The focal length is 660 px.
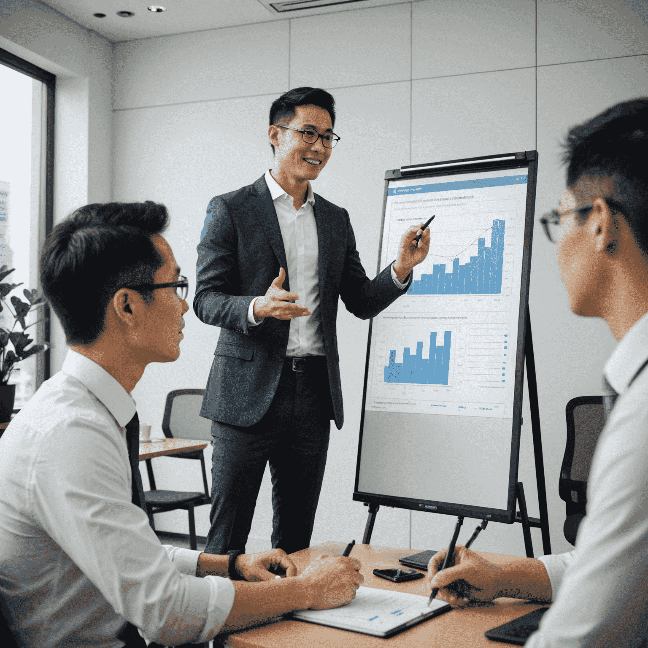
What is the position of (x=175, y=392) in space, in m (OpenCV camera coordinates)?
(-0.93, 0.43, 4.12)

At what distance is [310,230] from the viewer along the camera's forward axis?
2.33 metres

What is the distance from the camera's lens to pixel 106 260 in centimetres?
117

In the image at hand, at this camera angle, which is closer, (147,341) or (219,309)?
(147,341)

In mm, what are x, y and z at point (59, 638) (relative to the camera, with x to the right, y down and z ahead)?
(-424, 504, 1051)

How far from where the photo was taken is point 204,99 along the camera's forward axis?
4.40m

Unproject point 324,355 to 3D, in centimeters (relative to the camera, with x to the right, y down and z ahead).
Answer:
(0, 11, 222)

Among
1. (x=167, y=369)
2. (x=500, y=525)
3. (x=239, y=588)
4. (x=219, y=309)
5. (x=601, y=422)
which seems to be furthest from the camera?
(x=167, y=369)

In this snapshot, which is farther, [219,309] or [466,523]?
[466,523]

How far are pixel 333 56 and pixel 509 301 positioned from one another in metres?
2.53

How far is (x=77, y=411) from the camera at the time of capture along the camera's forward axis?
1.04 m

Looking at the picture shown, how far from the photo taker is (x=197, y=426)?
3.99m

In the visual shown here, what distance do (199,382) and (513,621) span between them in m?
3.49

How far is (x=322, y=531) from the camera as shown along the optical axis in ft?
13.3

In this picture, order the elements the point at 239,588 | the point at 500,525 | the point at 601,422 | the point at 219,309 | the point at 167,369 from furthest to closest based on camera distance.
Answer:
the point at 167,369, the point at 500,525, the point at 601,422, the point at 219,309, the point at 239,588

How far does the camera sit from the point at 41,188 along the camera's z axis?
4.45 meters

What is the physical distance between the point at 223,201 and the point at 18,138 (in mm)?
2760

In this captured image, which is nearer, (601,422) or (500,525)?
(601,422)

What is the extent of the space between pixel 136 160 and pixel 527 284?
3.28 metres

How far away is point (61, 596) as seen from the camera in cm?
106

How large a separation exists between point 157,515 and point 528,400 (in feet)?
8.53

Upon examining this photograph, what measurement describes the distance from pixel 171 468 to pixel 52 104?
8.54 ft

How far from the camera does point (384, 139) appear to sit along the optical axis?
399 centimetres
